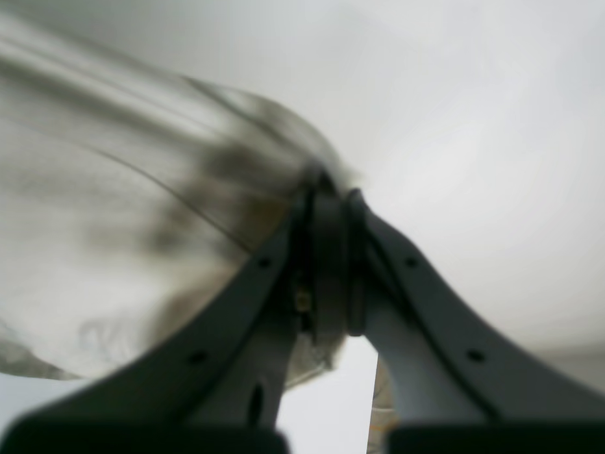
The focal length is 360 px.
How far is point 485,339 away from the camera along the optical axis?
0.194 ft

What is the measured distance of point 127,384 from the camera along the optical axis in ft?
0.182

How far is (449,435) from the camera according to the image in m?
0.036

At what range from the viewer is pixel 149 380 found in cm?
5.6

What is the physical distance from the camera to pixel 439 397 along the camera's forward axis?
0.059 meters

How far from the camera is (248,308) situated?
0.072 metres

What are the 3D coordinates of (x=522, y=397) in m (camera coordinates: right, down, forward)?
(0.031, 0.024, 0.047)

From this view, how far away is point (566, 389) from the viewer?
48 mm

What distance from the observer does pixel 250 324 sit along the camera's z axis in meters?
0.068

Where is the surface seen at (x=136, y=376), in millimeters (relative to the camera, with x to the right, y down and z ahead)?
(-25, 23, 57)

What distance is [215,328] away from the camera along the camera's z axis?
6.7cm
